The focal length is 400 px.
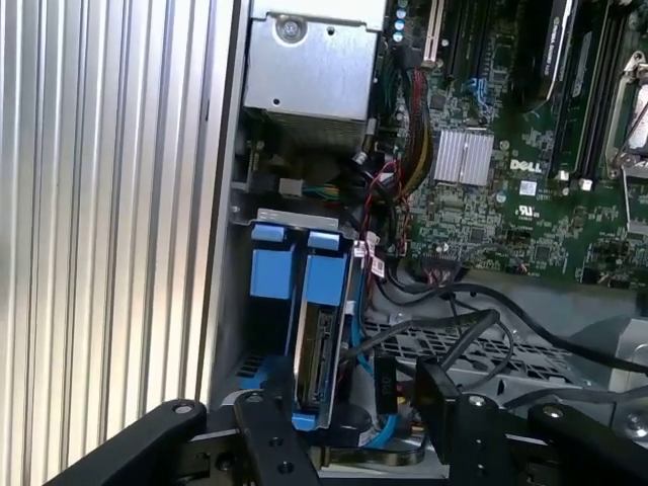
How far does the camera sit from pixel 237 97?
199mm

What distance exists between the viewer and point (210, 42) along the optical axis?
0.36 meters

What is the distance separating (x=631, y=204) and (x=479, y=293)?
14.6 cm

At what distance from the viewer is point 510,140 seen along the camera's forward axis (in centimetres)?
33.6

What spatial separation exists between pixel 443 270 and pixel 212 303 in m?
0.21

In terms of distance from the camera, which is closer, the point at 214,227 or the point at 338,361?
the point at 214,227

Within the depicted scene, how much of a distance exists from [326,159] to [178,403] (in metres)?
0.26

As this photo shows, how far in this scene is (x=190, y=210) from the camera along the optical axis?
0.38 meters

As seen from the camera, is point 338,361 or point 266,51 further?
point 338,361

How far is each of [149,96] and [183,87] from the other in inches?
1.30

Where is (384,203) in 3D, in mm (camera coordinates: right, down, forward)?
(45, -34, 299)

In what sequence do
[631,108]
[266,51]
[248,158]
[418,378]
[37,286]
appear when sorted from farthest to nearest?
[37,286] → [631,108] → [248,158] → [266,51] → [418,378]

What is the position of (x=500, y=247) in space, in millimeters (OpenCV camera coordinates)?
(154, -1, 346)

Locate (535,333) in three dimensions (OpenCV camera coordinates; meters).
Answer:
(0.189, 0.076, 0.355)

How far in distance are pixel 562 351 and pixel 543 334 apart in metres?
0.03

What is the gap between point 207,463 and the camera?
0.332 feet

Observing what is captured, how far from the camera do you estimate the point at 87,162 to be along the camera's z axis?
0.37 metres

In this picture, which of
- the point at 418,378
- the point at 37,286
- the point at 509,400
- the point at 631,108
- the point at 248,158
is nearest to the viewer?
the point at 418,378

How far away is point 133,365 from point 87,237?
5.16 inches

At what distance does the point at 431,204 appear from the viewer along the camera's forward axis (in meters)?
0.34

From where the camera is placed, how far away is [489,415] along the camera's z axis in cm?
10.7

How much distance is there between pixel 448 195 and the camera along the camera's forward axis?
34.4 cm

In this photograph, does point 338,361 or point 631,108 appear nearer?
point 338,361
